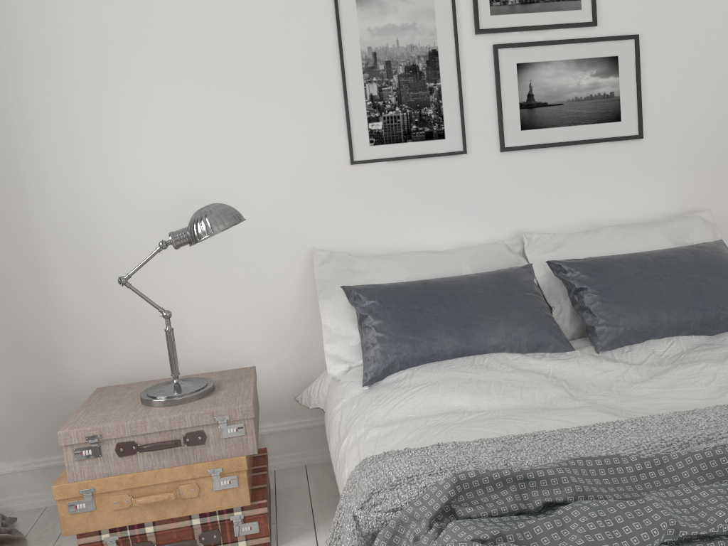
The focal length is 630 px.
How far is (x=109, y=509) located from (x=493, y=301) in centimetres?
156

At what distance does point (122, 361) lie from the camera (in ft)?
9.19

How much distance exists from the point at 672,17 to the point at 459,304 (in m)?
1.85

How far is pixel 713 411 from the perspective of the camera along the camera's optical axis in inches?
66.0

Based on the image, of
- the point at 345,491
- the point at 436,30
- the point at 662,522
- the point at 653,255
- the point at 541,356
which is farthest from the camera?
the point at 436,30

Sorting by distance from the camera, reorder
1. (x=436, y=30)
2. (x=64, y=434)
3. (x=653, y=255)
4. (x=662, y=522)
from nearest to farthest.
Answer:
1. (x=662, y=522)
2. (x=64, y=434)
3. (x=653, y=255)
4. (x=436, y=30)

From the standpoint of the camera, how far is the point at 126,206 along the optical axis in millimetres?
2730

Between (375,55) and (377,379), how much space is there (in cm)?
146

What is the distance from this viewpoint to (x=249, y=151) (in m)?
2.78

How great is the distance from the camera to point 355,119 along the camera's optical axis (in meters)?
2.83

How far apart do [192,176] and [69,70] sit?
65 centimetres

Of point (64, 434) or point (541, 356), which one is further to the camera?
point (541, 356)

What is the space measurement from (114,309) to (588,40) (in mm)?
2486

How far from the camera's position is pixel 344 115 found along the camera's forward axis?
9.28 feet

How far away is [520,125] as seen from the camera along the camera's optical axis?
295 centimetres

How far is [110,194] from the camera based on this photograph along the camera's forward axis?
2714mm

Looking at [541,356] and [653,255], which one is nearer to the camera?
[541,356]

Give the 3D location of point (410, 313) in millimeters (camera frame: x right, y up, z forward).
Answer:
(175, -151, 2368)

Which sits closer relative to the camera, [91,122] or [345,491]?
[345,491]

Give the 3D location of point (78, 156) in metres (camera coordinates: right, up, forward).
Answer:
(-1.21, 0.49, 2.68)

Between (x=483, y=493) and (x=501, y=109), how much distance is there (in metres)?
2.05

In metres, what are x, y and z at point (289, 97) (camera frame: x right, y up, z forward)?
(-0.33, 0.78, 2.78)

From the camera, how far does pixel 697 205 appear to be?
10.3 feet
